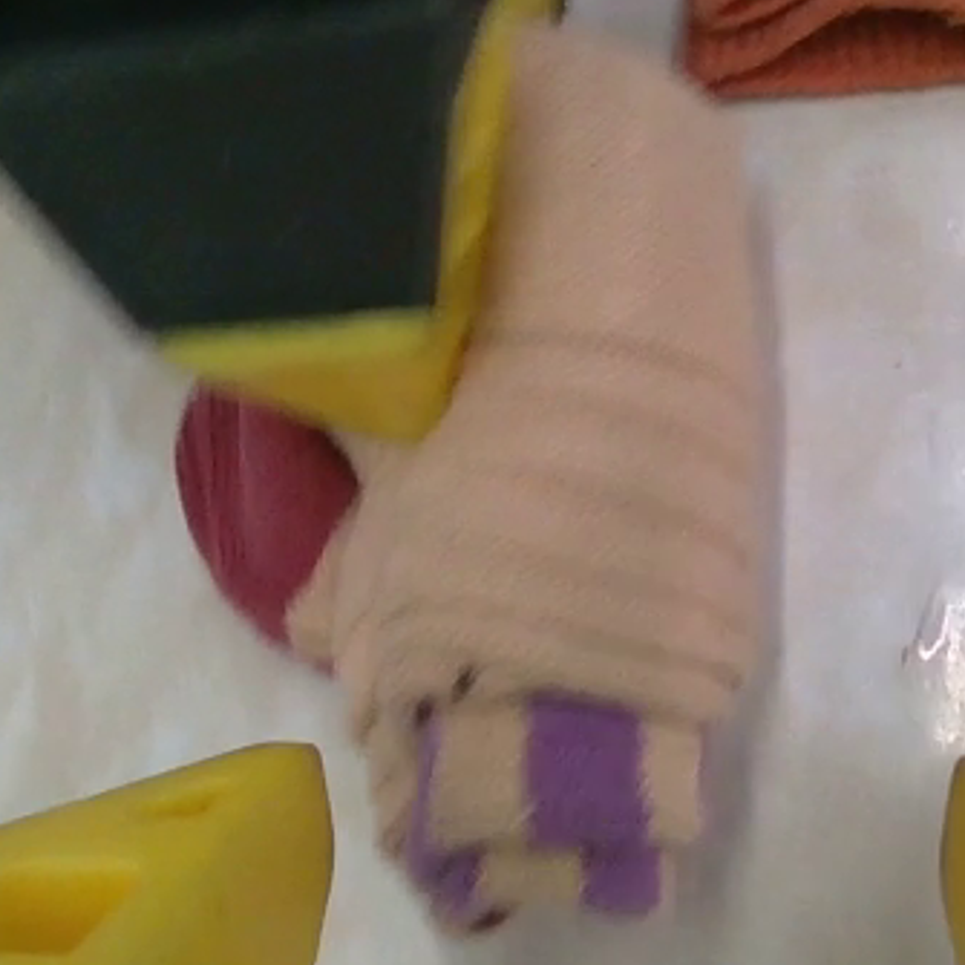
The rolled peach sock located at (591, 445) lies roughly 44 millimeters from the fingertips.
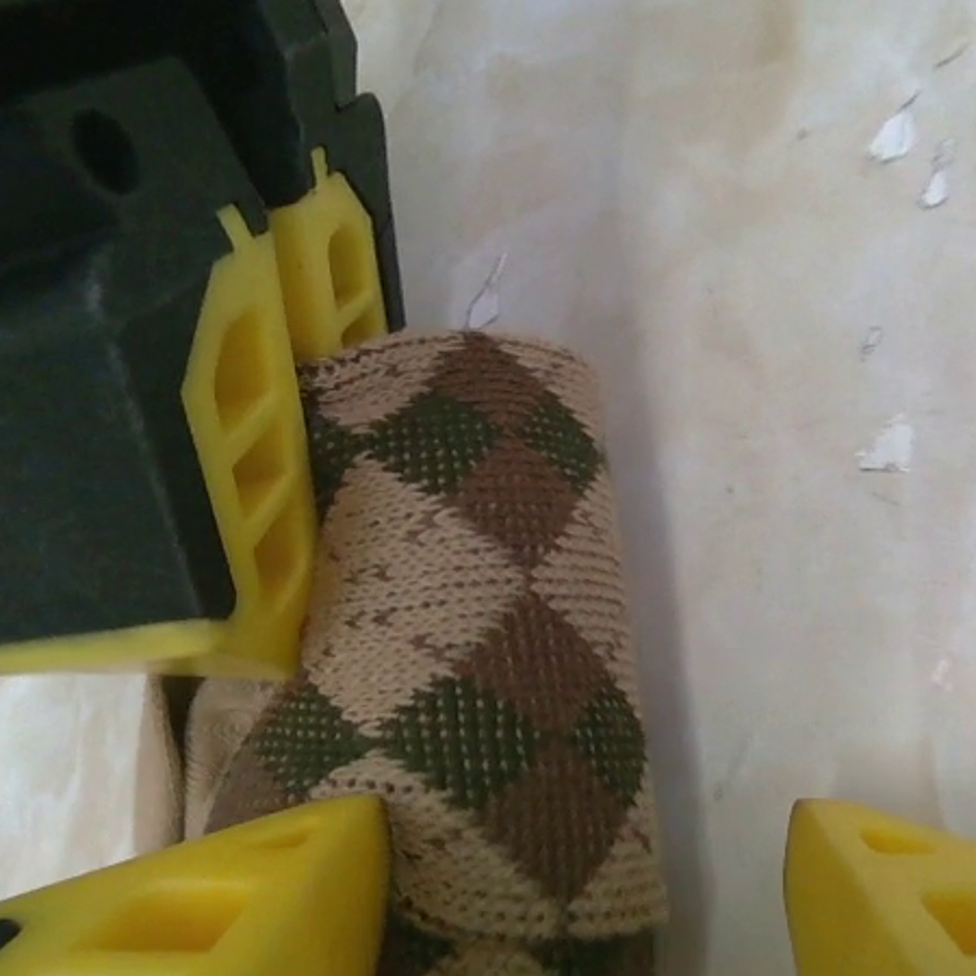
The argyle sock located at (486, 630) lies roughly 25 millimeters from the fingertips.
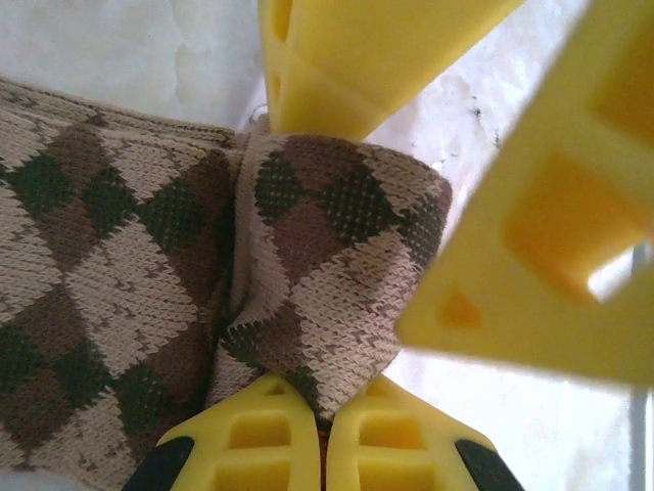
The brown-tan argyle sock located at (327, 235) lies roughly 41 millimeters from the fingertips.
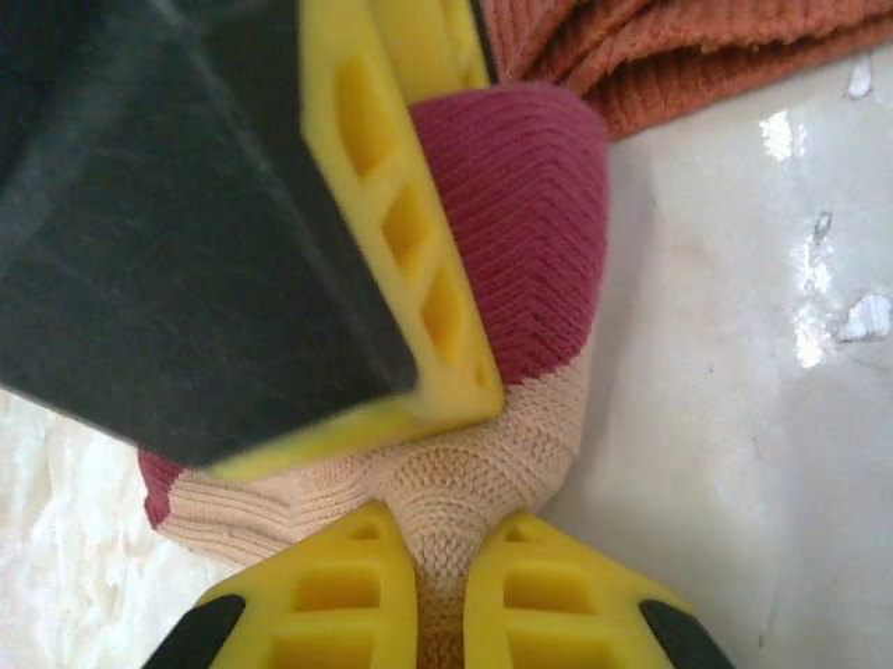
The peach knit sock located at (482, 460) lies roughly 23 millimeters from the fingertips.
